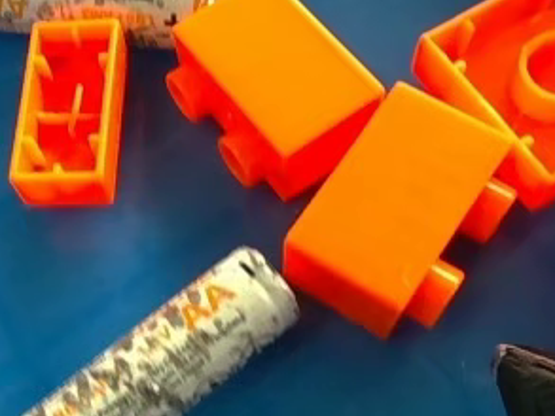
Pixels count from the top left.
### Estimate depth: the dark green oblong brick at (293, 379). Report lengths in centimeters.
I don't see the dark green oblong brick anywhere in the frame.

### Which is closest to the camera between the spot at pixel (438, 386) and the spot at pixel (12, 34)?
the spot at pixel (438, 386)

